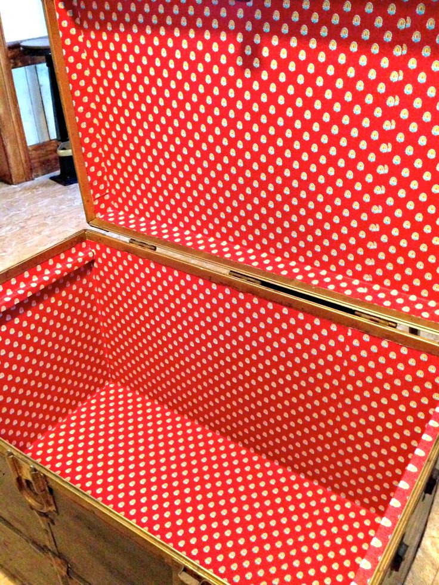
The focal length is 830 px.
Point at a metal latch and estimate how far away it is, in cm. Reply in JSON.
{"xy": [31, 485], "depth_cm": 125.2}
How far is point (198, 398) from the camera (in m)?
1.715
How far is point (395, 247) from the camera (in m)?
1.314
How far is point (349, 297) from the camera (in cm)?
136.8
